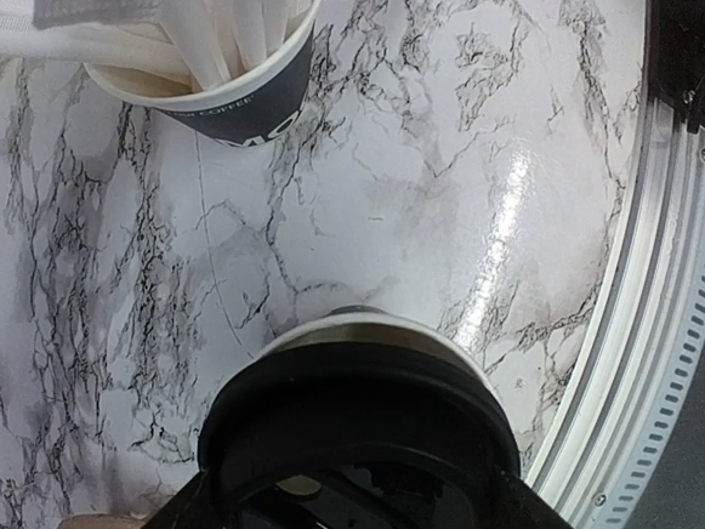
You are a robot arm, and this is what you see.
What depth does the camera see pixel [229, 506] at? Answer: 8.3 cm
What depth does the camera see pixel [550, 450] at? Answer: 23.1 cm
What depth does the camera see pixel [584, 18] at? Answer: 22.4 cm
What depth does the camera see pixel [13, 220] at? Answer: 21.1 cm
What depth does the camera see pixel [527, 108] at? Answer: 22.3 cm
